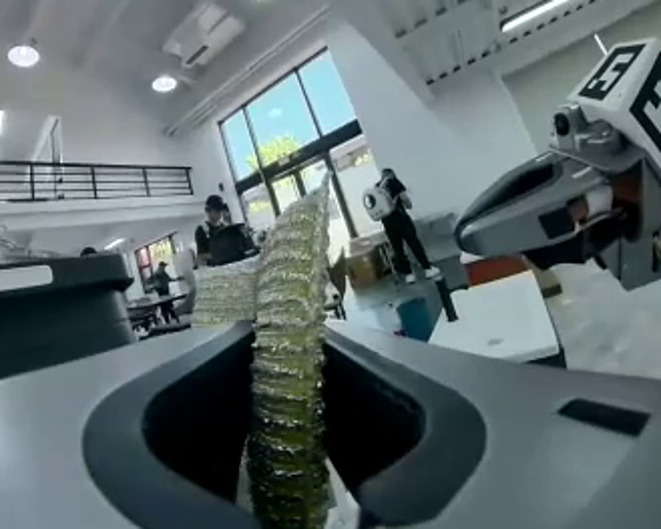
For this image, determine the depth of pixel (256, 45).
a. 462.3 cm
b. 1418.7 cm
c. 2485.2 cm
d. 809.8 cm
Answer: a
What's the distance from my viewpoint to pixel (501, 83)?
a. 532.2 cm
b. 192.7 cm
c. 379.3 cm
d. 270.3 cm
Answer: c
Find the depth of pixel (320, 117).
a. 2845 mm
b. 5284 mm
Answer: b
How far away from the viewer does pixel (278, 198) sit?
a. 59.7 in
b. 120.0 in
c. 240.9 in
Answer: c
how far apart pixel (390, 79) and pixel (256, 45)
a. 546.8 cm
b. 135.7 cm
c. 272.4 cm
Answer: c
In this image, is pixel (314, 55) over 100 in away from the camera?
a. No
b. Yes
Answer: b
